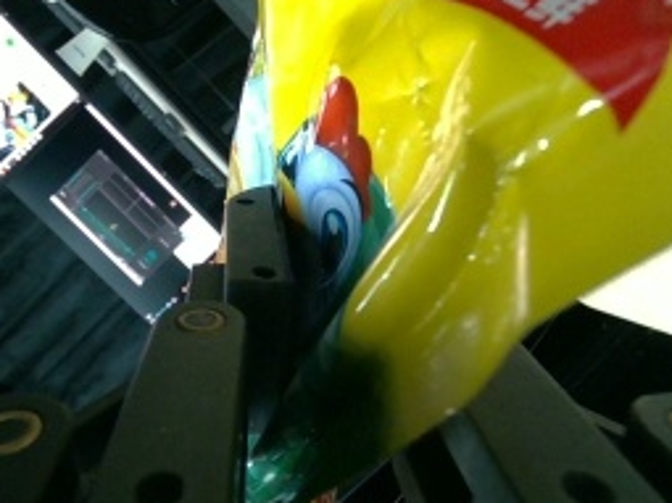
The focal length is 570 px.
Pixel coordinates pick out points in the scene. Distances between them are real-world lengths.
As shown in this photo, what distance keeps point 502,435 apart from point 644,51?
0.039 m

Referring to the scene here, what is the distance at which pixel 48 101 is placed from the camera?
5.352 ft

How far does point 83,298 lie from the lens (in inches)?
83.06

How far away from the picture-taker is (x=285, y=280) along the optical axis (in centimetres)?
8.9

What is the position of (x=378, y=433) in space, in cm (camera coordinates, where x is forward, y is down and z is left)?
(7.5, 2.3, -0.5)

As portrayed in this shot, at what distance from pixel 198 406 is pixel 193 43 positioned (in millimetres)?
2109

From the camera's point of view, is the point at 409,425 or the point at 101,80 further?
the point at 101,80

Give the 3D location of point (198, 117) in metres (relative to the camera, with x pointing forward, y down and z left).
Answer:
(1.268, -0.306, 0.313)

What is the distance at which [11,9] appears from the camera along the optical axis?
1.593 metres

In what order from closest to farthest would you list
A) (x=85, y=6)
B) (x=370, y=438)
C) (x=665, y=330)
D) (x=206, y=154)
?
(x=370, y=438) < (x=665, y=330) < (x=85, y=6) < (x=206, y=154)

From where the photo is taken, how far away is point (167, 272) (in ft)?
5.912

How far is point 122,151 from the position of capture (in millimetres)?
1728

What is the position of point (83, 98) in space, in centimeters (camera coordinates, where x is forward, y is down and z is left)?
(166.9, -47.3, 78.1)

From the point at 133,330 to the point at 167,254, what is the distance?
0.535m

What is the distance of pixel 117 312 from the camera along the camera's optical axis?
2140mm

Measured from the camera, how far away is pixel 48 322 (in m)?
2.099

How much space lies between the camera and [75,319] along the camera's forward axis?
211.6 cm

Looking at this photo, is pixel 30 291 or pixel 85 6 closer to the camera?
pixel 85 6

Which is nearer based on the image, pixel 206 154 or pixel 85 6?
pixel 85 6

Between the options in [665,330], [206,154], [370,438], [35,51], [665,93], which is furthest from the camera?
[35,51]

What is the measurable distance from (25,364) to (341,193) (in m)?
2.393

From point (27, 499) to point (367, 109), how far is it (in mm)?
67

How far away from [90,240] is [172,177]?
0.333m
